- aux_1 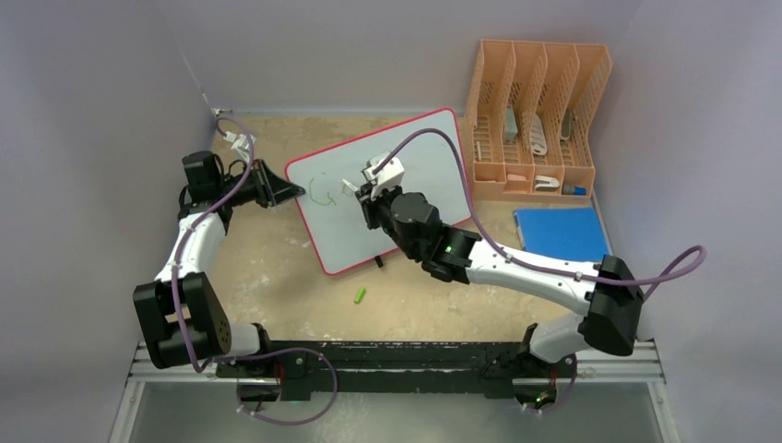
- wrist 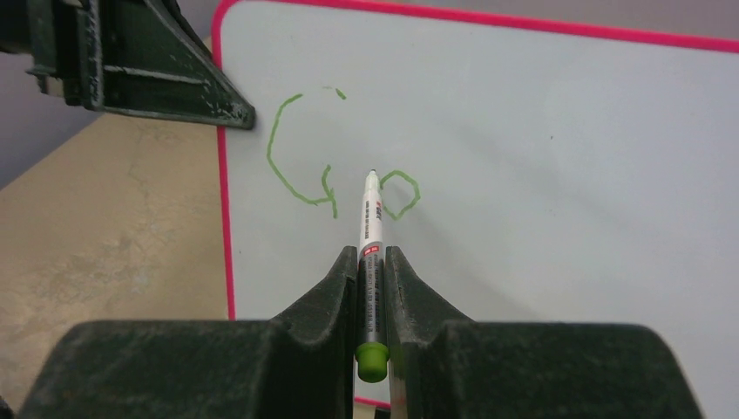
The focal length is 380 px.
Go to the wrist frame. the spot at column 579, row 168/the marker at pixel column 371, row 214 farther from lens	The spot at column 579, row 168.
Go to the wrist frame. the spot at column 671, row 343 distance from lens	0.256 m.
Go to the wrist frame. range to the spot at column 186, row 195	0.447 m.
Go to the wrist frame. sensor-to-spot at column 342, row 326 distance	0.074 m.
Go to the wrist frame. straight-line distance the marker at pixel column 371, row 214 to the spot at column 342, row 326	0.104 m.
